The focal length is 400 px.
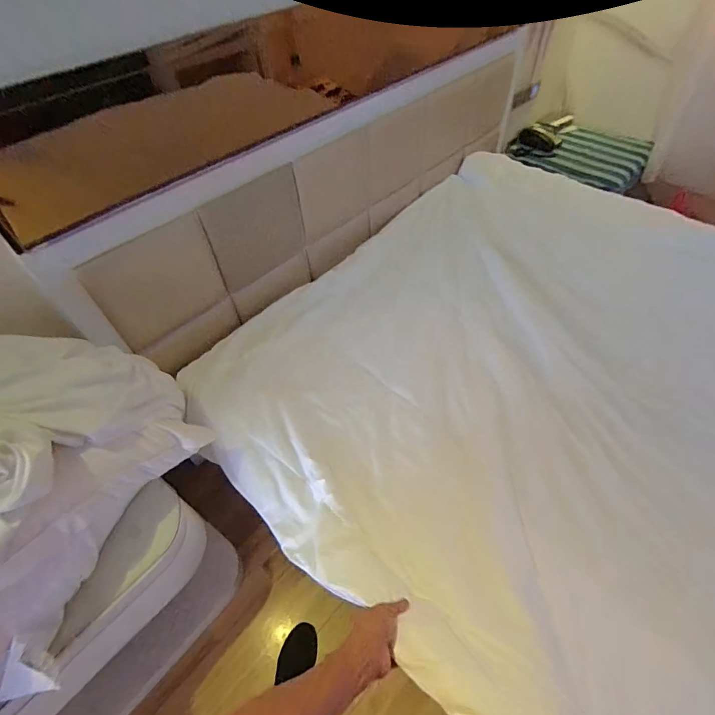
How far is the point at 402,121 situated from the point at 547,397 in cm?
100.9

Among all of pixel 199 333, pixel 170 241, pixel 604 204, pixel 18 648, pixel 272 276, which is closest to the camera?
pixel 18 648

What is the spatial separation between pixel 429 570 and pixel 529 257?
118.5cm

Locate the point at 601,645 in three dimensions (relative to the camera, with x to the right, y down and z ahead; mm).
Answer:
(430, 508, 709)

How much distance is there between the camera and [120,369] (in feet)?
2.635

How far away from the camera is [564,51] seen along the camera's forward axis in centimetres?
215.8

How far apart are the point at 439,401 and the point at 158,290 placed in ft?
2.646

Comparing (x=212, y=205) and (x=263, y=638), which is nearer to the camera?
(x=212, y=205)

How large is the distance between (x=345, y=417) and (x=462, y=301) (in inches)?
24.07

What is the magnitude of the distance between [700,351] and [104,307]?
5.390ft

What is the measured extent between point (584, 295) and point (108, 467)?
4.664ft

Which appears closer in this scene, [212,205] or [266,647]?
[212,205]

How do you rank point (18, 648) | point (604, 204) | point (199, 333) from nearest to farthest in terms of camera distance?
1. point (18, 648)
2. point (199, 333)
3. point (604, 204)

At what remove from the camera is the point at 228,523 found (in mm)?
1391

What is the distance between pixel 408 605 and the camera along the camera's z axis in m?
0.634

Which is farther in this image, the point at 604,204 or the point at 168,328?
the point at 604,204

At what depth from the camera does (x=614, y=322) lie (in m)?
1.260

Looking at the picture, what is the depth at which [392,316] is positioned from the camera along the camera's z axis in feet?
4.412

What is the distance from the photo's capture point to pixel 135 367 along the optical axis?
87.5 cm

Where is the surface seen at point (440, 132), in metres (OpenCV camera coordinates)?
(0.316, -0.857, 1.533)

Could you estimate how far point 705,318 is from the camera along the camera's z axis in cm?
125.1

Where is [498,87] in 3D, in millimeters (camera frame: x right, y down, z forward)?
(576, -1102, 1642)

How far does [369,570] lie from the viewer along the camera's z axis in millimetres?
756
